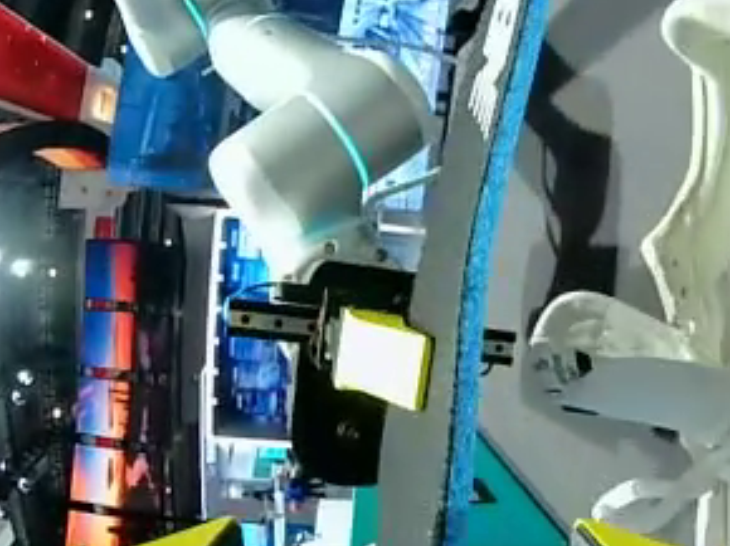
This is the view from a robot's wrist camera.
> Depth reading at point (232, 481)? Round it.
6.3 m
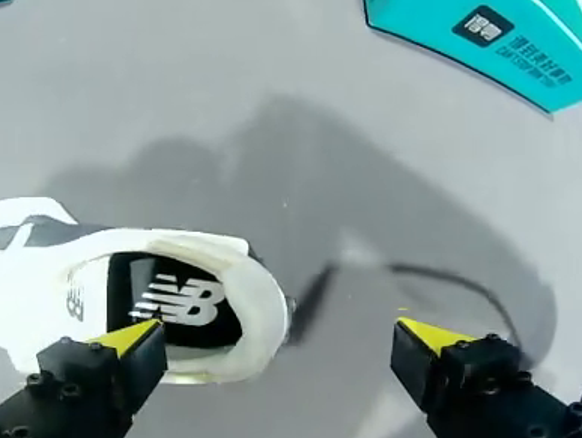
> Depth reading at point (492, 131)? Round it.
0.3 m
